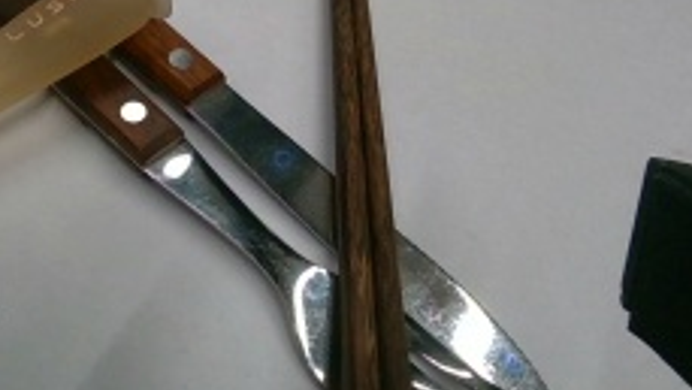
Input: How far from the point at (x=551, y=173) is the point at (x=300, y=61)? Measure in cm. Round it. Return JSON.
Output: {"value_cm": 7}
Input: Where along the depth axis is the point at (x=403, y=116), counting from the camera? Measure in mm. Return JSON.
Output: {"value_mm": 172}
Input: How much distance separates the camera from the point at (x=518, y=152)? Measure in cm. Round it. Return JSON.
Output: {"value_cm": 18}
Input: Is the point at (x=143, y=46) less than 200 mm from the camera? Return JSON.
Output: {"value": true}
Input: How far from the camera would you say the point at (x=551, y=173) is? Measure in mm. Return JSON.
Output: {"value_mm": 174}
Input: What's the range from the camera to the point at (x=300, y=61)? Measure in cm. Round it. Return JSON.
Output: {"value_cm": 17}
